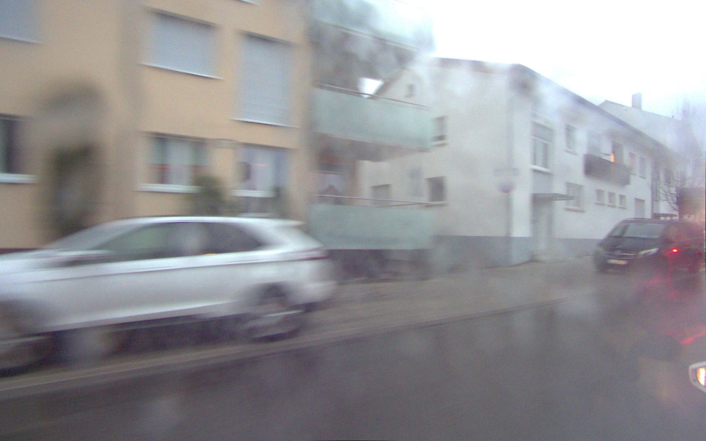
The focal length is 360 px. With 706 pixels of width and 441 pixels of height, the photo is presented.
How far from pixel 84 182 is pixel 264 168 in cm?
385

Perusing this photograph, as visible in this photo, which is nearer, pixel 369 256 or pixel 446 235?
pixel 369 256

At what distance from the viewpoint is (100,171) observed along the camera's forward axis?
7.82 metres

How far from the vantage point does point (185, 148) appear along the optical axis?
8.78m

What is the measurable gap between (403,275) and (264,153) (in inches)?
195

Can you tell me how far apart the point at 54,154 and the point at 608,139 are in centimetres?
2656

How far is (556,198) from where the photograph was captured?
682 inches

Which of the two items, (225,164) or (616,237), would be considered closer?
(225,164)

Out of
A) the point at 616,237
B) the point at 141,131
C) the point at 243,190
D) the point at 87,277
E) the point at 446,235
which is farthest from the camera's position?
the point at 446,235

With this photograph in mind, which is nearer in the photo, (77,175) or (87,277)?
(87,277)

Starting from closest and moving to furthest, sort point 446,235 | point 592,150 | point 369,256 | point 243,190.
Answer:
point 243,190 → point 369,256 → point 446,235 → point 592,150

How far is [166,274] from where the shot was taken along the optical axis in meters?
4.34

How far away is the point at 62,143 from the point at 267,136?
4.19 metres

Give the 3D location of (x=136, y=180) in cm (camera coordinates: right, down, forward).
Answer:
(-494, -93, 815)

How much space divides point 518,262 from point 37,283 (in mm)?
14944

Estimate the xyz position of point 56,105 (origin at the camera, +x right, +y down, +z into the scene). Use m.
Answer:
(-5.79, -2.19, 7.01)

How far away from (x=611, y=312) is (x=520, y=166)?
20.9 ft

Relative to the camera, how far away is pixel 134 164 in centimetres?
812

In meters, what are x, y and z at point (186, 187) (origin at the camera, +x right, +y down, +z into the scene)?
(-4.06, -0.82, 8.70)

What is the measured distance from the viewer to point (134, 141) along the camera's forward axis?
320 inches

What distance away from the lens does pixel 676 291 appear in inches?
335

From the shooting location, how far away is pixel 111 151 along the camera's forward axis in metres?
7.93

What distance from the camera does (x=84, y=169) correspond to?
716 cm
